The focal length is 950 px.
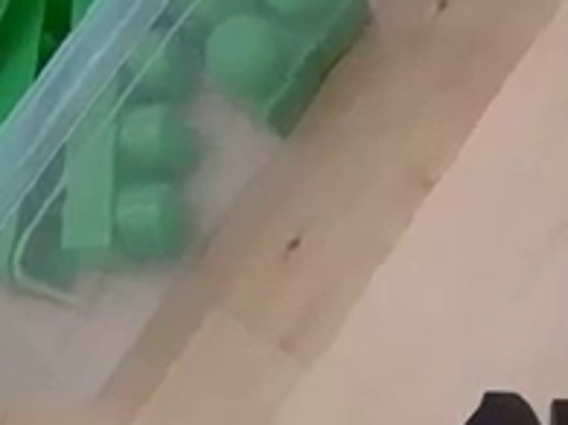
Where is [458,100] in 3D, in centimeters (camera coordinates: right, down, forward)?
(6.9, -4.3, 36.5)

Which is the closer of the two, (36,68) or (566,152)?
(566,152)

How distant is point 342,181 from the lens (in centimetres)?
37.2

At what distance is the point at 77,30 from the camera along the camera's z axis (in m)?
0.249

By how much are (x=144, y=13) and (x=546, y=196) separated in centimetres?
16.8

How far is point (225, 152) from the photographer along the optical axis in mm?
362

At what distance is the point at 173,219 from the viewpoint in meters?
0.359

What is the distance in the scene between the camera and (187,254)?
0.379m

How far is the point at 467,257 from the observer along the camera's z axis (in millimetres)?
347

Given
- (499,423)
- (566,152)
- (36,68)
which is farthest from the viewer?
(36,68)

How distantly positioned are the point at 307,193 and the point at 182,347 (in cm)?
7.8

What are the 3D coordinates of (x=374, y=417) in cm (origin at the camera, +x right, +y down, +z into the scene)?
(3.4, 7.6, 34.2)

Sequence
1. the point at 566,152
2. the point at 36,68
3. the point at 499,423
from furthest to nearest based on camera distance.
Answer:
1. the point at 36,68
2. the point at 566,152
3. the point at 499,423

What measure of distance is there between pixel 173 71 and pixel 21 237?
0.222 feet

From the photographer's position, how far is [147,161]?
32.2cm

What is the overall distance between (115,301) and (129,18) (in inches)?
5.54

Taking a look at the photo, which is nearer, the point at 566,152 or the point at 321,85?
the point at 566,152

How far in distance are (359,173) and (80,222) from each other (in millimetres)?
115

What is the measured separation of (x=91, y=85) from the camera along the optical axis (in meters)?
0.249

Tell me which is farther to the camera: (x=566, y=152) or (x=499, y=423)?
(x=566, y=152)

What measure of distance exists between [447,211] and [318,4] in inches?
3.51

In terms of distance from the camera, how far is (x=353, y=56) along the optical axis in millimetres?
386

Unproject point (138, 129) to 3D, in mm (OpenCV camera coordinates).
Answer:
(-43, -25, 301)
